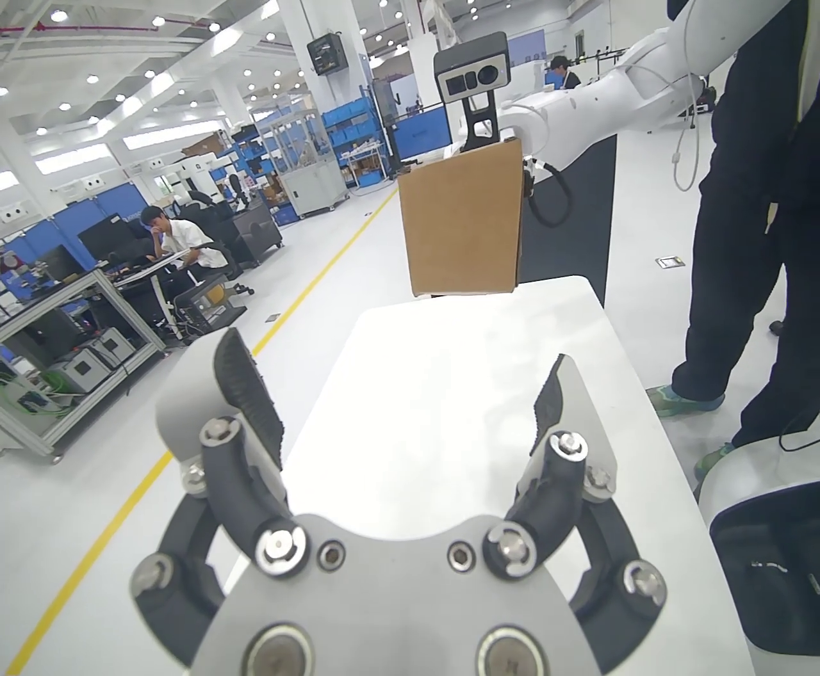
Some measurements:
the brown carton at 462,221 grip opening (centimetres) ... 8
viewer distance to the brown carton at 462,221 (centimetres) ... 20
